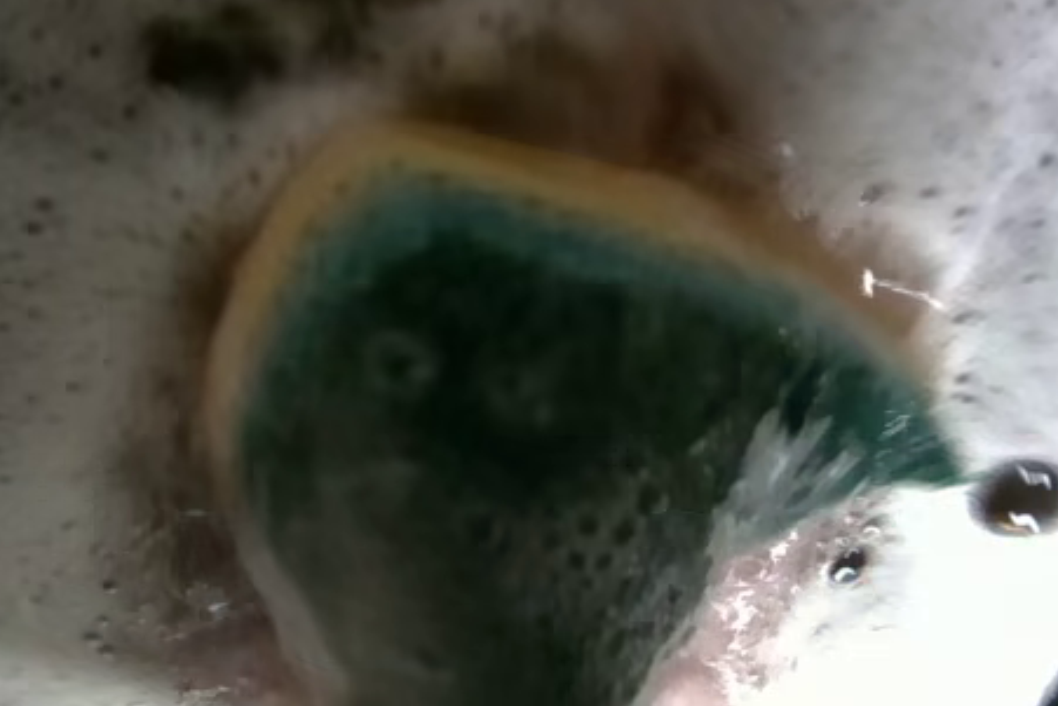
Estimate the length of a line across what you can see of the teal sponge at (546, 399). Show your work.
True size ≈ 5.8 cm
Edges: (279, 639), (751, 217)
Apparent size = √((751 − 279)² + (639 − 217)²) = 633 px
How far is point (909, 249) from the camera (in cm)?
7.0
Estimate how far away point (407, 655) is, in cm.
6.6
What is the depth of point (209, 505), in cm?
6.8
